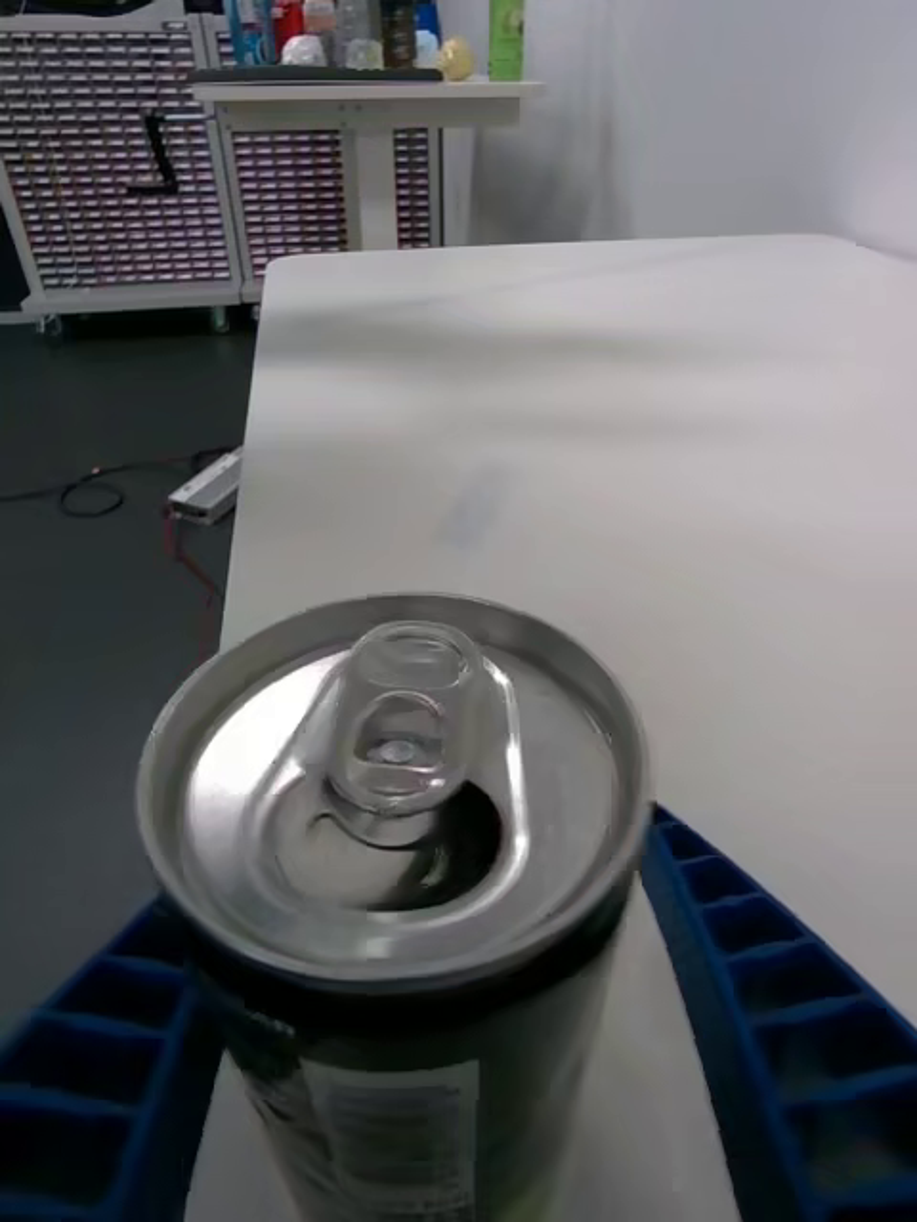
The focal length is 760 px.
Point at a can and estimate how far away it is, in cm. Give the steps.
Location: (405, 888)
Edges: (176, 907), (623, 907)
Apparent size = 623 - 176 = 447 px
Physical size ≈ 4.1 cm
Depth = focal length × physical size / apparent size = 760 × 4.1 / 447 = 7.0 cm
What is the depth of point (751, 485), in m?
0.34
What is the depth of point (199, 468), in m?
2.21
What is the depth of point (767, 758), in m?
0.21
